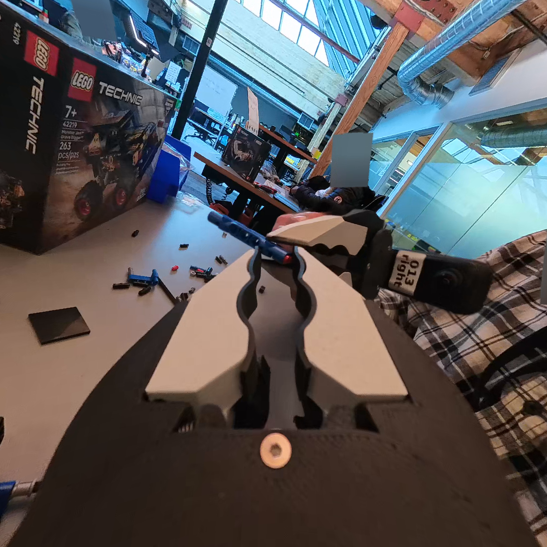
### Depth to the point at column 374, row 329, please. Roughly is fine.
3 inches

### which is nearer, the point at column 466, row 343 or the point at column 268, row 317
the point at column 466, row 343

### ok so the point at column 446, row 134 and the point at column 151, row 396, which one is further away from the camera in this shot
the point at column 446, row 134

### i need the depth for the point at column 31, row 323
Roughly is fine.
8 inches

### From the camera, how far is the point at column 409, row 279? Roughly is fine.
9 inches

